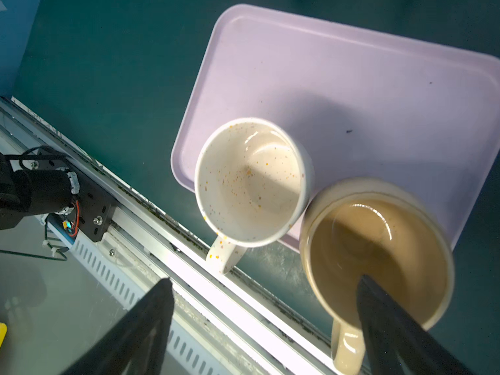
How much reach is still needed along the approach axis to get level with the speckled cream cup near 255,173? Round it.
around 6 in

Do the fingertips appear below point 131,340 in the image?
no

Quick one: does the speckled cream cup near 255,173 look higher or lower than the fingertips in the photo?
higher

